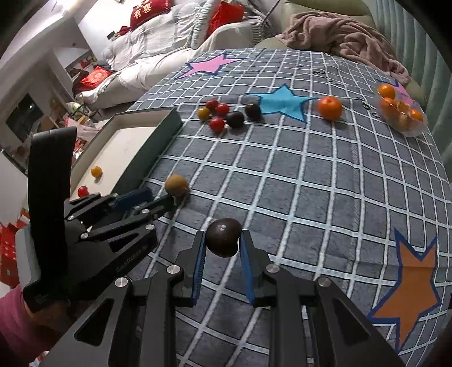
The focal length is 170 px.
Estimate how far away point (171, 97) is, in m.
0.351
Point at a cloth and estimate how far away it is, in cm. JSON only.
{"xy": [282, 175], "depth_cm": 18.3}
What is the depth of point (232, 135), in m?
0.233
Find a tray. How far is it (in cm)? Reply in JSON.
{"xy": [119, 147], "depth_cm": 29.7}
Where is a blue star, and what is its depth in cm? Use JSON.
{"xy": [285, 101], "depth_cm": 23.8}
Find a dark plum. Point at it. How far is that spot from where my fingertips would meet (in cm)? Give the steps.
Where the fingertips would meet: at (223, 240), depth ≈ 12.9 cm
Dark plum: at (223, 240), depth ≈ 11.0 cm
Forward = object depth − fingertip depth = 11.0 − 12.9 = -1.9 cm
Right of the fingertips ≈ 0.0 cm
Down from the fingertips ≈ -0.5 cm
Distance = √(forward² + right² + down²) = √((-1.9)² + 0.0² + (-0.5)²) = 2.0 cm
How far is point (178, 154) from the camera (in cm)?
23.9
